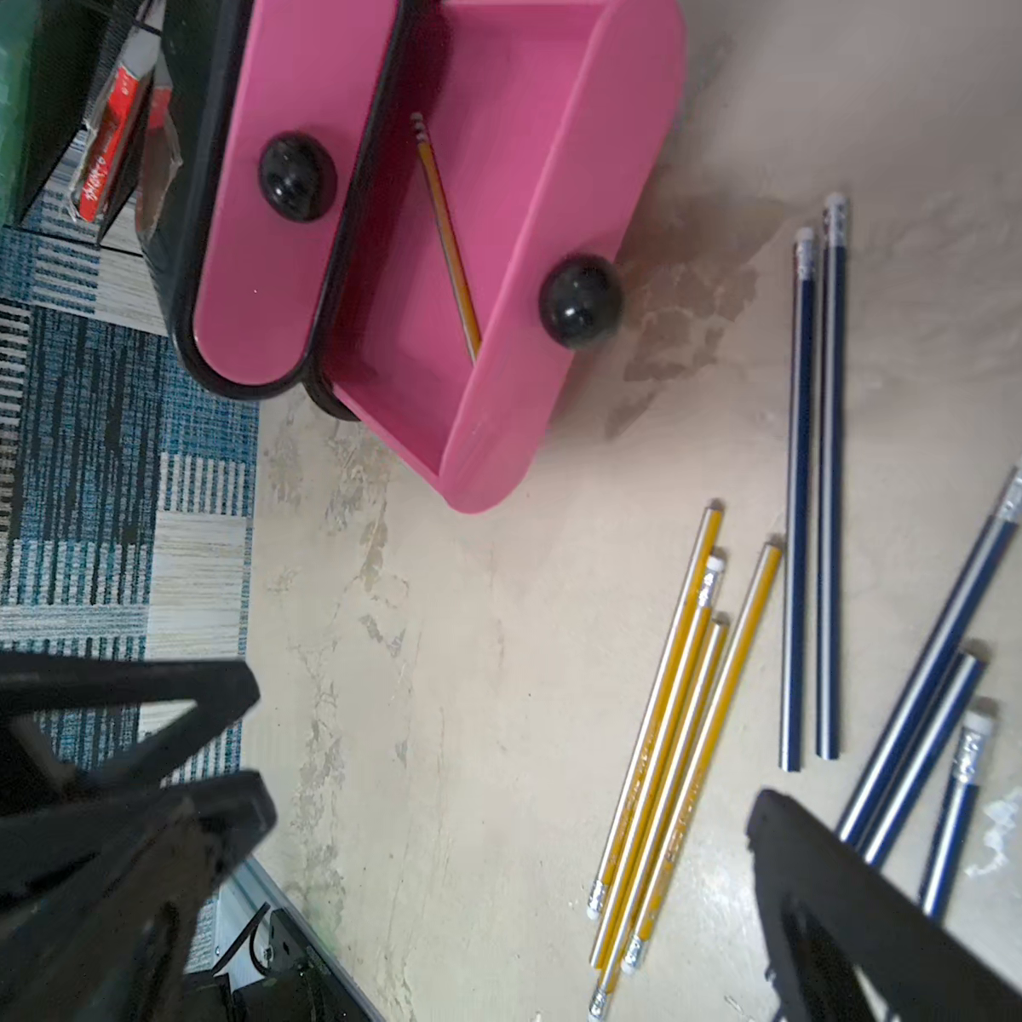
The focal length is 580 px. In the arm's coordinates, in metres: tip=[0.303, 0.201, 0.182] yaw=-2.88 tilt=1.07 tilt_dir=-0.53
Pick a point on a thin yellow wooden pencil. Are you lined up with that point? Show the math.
Thin yellow wooden pencil: pixel (714, 508)
Going straight down, the gripper lands at: (866, 734)
Gap right in the picture ≈ -0.046 m
Gap up in the picture ≈ 0.081 m
Picture right, in the arm's axes = (cos(yaw), sin(yaw)) = (cos(-2.88), sin(-2.88)) = (-0.966, -0.259)
Picture up, in the arm's axes = (-sin(yaw), cos(yaw)) = (0.259, -0.966)
Move = gap right * picture right + gap up * picture up = -0.046 * (-0.966, -0.259) + 0.081 * (0.259, -0.966) = (0.065, -0.066) m
New position = tip + move = (0.303, 0.201) + (0.065, -0.066) = (0.368, 0.135) m
Length of the move = sqrt(0.065^2 + (-0.066)^2) = 0.093 m
Lined up (within 0.02 m)? 0.093 >= 0.02, so no
